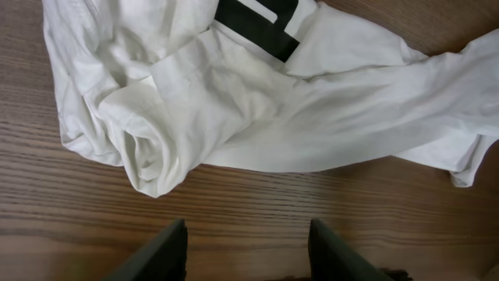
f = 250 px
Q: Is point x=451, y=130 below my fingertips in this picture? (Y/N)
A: N.
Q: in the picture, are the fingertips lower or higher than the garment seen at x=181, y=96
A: Lower.
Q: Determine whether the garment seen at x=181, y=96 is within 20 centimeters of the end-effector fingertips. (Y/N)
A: Y.
